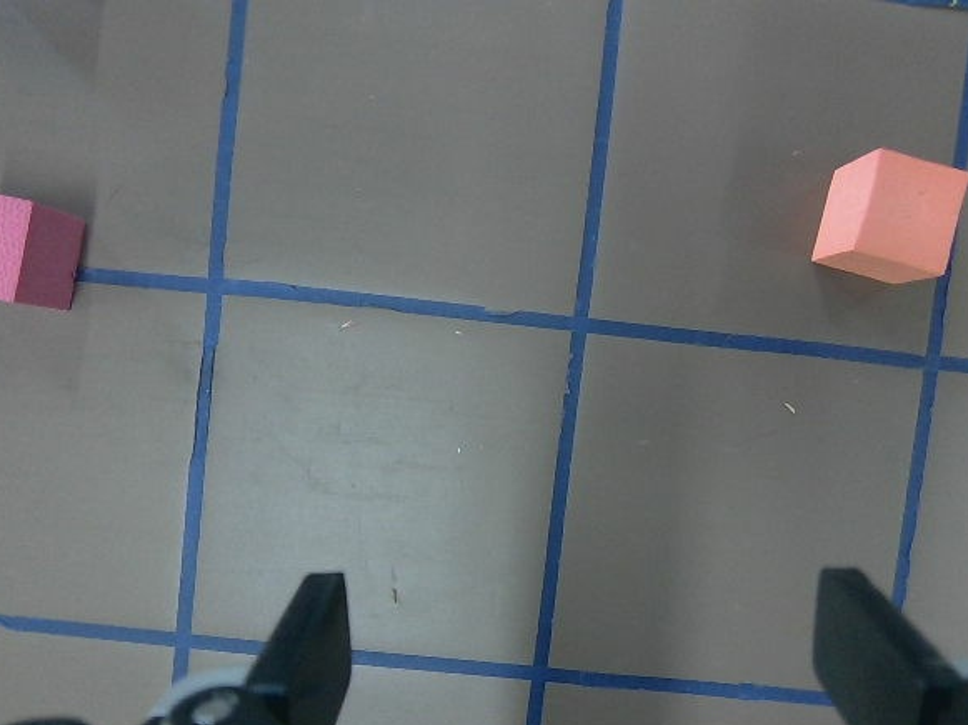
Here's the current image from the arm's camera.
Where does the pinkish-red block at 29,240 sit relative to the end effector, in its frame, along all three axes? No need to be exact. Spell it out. left thirty centimetres, up seven centimetres and forward thirty centimetres
